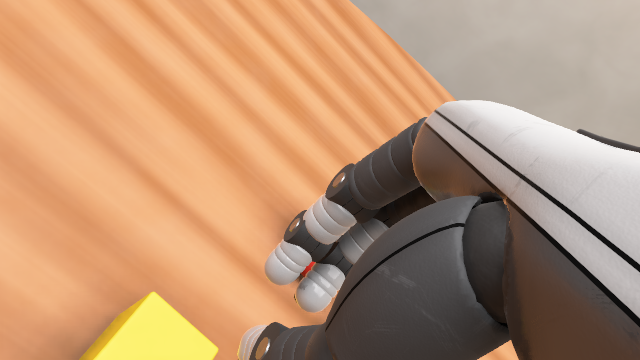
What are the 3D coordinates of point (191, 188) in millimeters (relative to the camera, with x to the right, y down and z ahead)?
(-98, 6, 363)

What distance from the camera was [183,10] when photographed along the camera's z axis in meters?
0.45

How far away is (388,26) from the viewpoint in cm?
238.5

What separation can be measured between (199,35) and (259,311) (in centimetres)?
26.0

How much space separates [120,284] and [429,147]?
0.24 m

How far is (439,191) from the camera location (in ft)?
0.37

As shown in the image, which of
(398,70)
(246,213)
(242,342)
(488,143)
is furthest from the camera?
(398,70)

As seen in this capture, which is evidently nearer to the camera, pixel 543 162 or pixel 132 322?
pixel 543 162

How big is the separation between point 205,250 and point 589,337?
31.2 cm

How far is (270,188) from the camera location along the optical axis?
0.42 metres

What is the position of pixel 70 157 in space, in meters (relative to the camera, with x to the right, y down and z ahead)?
(-0.163, -0.015, 0.311)

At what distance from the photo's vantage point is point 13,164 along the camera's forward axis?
0.939ft

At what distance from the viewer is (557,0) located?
2.08m

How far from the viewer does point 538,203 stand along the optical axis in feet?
0.24

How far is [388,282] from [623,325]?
41 mm

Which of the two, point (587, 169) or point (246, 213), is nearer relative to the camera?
point (587, 169)

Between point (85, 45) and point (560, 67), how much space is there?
7.670 feet

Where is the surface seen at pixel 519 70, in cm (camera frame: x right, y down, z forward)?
(96.9, -53.2, 231.5)

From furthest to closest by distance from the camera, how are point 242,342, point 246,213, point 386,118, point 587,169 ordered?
point 386,118, point 246,213, point 242,342, point 587,169

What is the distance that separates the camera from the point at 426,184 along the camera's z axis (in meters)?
0.12

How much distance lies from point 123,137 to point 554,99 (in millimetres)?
2414

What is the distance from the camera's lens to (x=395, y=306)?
0.289 ft

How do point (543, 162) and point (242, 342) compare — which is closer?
point (543, 162)
